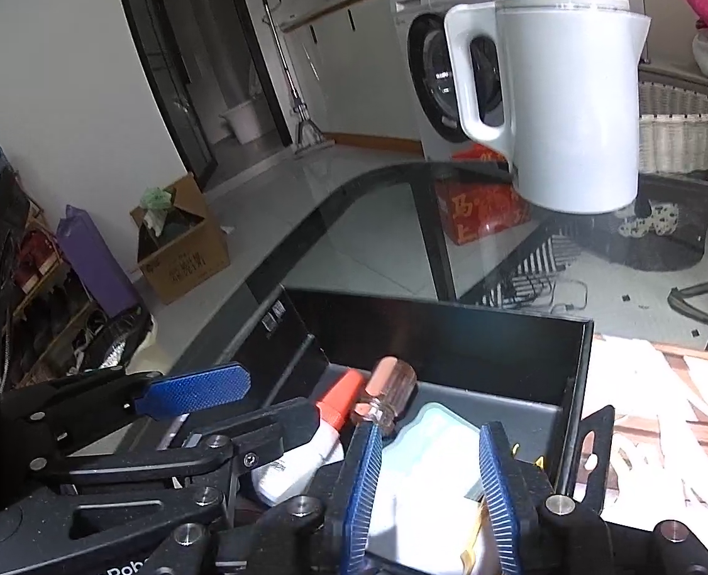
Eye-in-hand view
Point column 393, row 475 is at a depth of 16.5 centimetres.
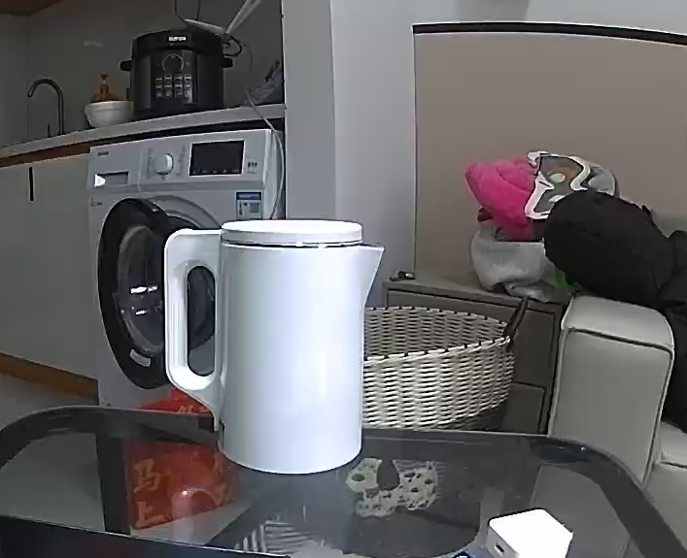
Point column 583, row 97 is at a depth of 152.7 centimetres.
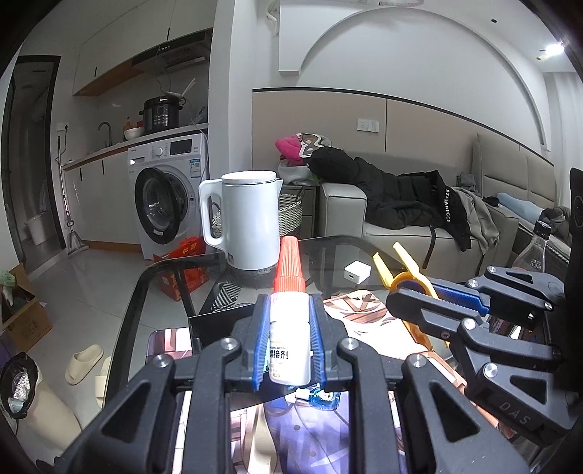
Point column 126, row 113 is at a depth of 150.2 centimetres.
